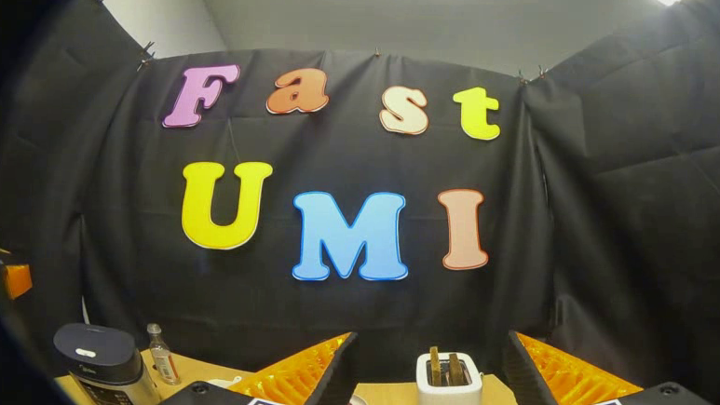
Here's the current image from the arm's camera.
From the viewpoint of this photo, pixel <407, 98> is 118 cm away.
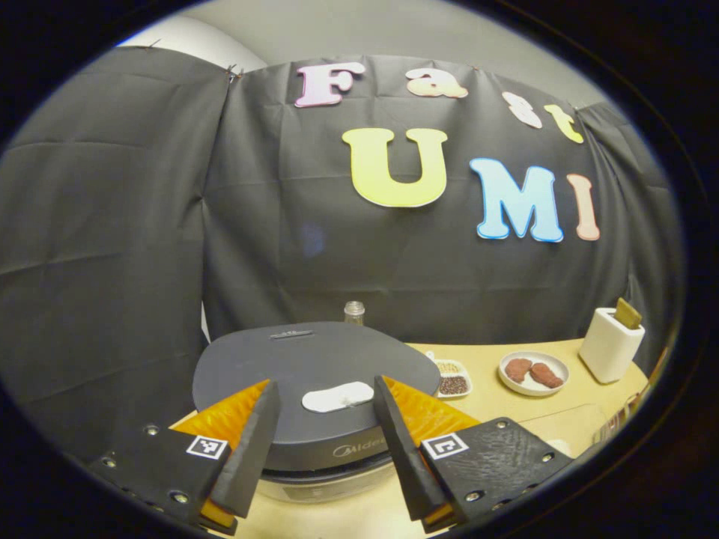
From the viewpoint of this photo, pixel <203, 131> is 69 cm away.
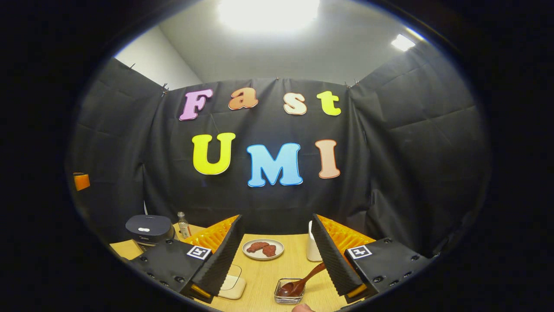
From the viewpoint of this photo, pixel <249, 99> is 106 cm away.
